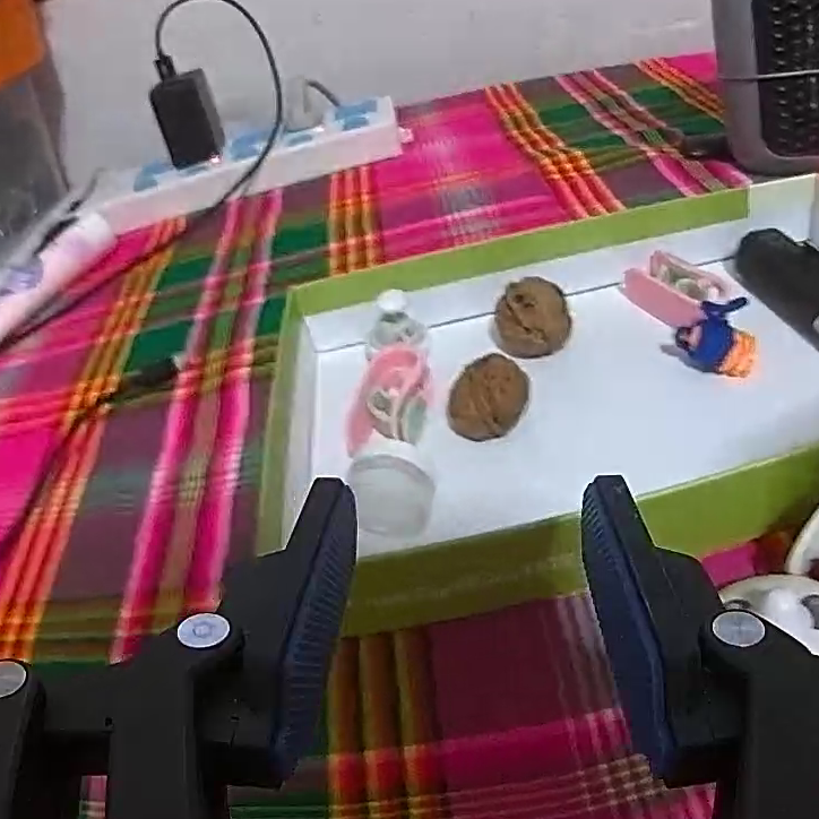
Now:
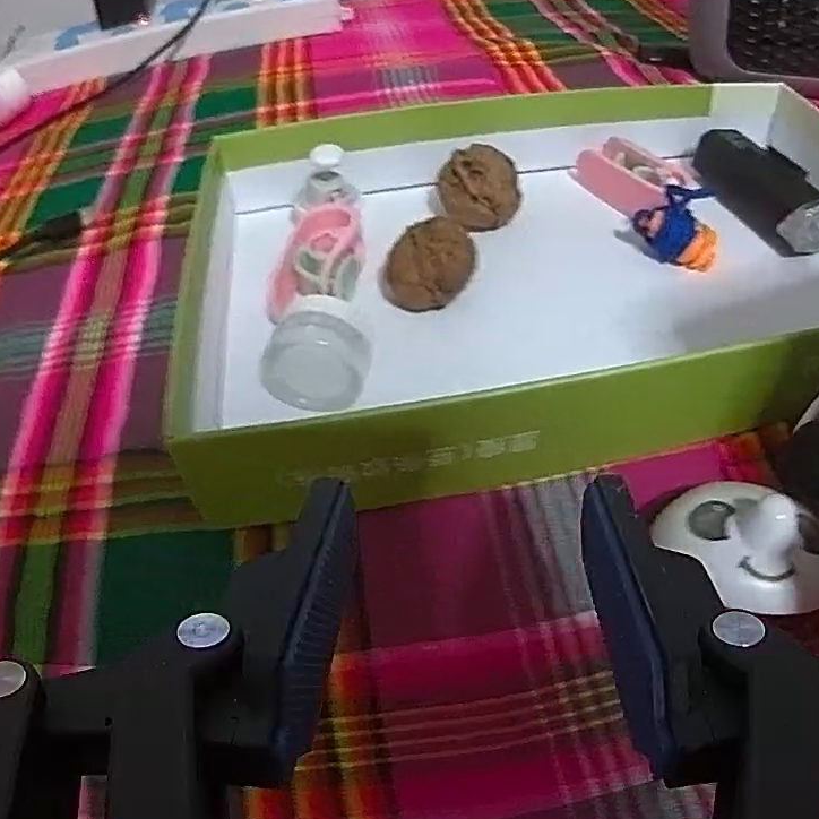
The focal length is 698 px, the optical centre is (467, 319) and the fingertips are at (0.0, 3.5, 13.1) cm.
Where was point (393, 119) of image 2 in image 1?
[450, 256]
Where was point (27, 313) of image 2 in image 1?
[132, 453]
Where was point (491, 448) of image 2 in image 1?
[546, 564]
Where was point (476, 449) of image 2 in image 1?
[533, 566]
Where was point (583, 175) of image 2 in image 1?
[630, 290]
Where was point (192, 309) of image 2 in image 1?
[279, 443]
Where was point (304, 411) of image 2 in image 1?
[384, 536]
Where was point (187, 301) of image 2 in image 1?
[274, 437]
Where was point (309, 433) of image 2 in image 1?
[386, 560]
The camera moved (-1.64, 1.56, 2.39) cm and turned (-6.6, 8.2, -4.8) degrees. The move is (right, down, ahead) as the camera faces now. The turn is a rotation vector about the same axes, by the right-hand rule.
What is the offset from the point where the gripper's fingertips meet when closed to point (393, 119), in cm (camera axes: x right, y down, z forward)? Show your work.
Match in image 1: (450, 256)
Lens distortion: too large to triangulate
Estimated depth ≈ 25.0 cm
Right of the camera ≈ -2.8 cm
Down from the camera ≈ -7.4 cm
Offset = (right, down, depth) - fingertips = (-2.8, -7.4, 25.0) - (0.0, 3.5, 13.1) = (-2.8, -10.9, 11.9) cm
Between the fingers? no
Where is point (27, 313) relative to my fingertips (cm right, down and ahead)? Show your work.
Match in image 1: (132, 453)
Lens distortion: too large to triangulate
Estimated depth ≈ 22.3 cm
Right of the camera ≈ -16.4 cm
Down from the camera ≈ -0.2 cm
Offset = (right, down, depth) - fingertips = (-16.4, -0.2, 22.3) - (0.0, 3.5, 13.1) = (-16.4, -3.7, 9.2) cm
Between the fingers? no
